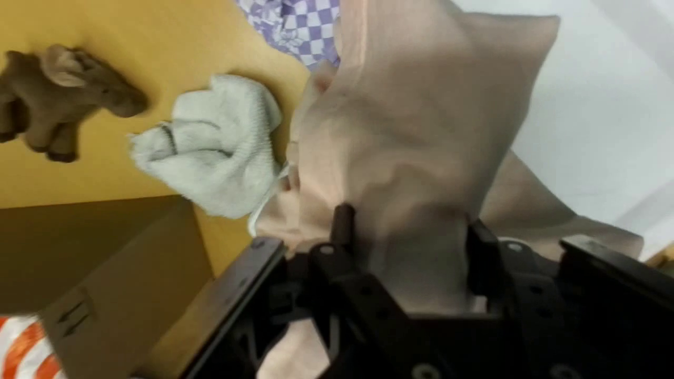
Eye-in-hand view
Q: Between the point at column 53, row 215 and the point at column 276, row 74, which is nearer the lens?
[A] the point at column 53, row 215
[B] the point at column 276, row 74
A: B
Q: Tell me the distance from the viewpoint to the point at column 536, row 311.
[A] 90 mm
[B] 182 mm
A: A
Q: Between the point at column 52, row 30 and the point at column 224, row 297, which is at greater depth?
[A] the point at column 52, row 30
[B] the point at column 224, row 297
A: A
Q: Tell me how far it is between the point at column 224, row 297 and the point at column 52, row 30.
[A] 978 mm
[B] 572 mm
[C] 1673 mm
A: B
